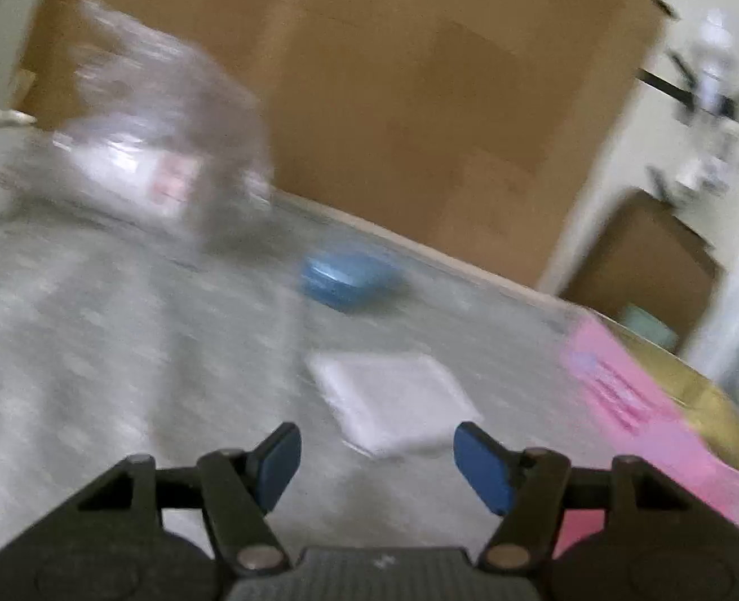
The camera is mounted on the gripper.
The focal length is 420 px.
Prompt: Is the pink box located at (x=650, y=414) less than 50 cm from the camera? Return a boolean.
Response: True

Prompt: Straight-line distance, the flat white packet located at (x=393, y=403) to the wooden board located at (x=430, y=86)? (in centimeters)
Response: Approx. 32.2 cm

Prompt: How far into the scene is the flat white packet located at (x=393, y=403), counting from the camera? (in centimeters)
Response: Approx. 25.1 cm

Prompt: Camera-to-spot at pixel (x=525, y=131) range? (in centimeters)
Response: Approx. 42.5 cm

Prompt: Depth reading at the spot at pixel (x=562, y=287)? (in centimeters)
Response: Approx. 52.0 cm

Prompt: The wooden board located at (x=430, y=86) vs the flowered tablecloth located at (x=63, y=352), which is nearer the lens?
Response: The flowered tablecloth

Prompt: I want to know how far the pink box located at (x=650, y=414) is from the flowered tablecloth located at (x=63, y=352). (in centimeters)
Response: Approx. 41.0 cm

